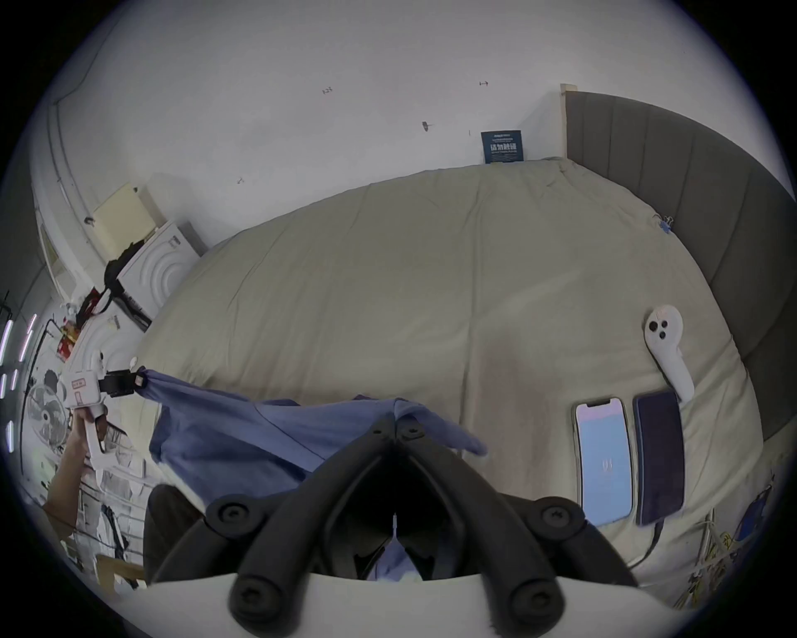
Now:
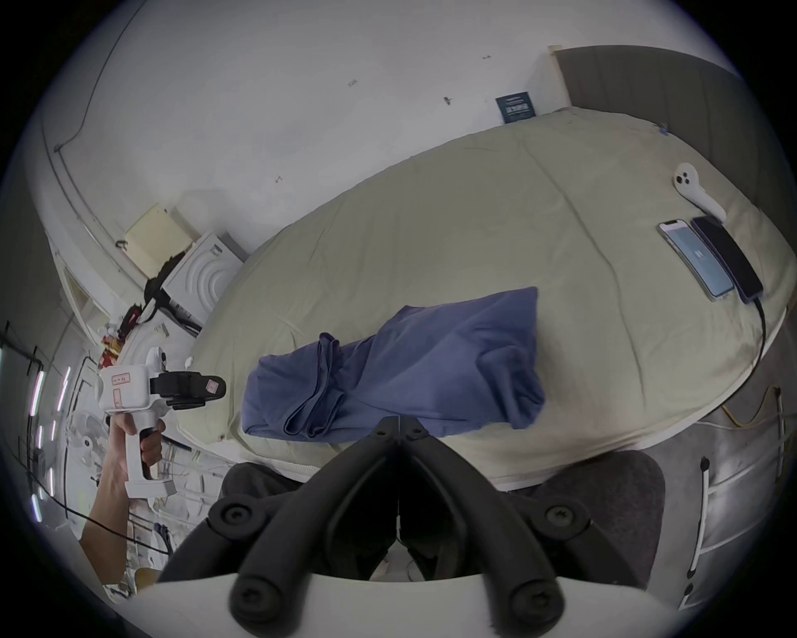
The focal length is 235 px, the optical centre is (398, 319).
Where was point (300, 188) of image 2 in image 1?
[260, 194]
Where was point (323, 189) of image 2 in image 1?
[282, 199]
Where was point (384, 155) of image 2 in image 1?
[346, 175]
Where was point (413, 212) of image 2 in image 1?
[319, 286]
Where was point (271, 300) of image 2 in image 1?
[195, 335]
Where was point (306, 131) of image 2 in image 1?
[273, 135]
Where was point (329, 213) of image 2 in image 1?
[271, 238]
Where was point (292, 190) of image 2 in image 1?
[253, 194]
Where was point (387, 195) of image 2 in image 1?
[317, 241]
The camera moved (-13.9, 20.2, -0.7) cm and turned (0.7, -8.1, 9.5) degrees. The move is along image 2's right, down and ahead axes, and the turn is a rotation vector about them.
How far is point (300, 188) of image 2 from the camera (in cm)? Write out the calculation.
Match in image 1: (260, 194)
Lens distortion: too large to triangulate
Estimated depth ≈ 115.4 cm
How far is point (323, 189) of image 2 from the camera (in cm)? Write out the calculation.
Match in image 1: (282, 199)
Lens distortion: too large to triangulate
Estimated depth ≈ 116.1 cm
